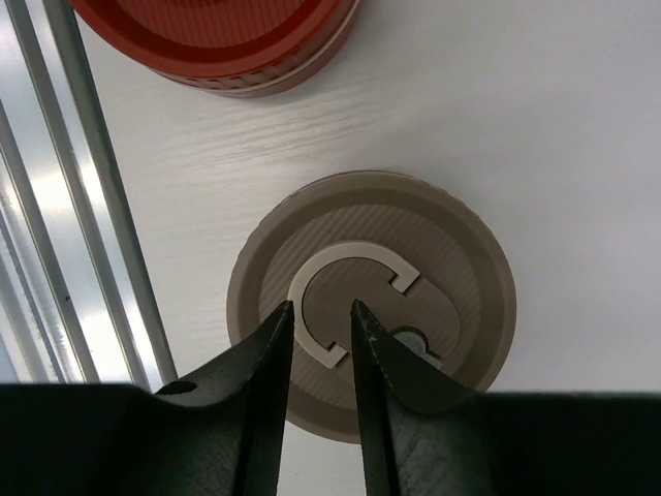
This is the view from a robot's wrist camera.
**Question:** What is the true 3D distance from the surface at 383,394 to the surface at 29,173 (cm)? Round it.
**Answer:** 24 cm

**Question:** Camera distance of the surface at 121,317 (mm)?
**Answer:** 234 mm

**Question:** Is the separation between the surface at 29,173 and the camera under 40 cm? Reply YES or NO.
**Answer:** YES

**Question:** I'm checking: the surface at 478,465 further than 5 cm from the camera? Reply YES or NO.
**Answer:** NO

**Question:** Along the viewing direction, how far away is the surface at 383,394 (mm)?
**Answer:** 72 mm

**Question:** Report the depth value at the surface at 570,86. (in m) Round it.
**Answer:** 0.19 m

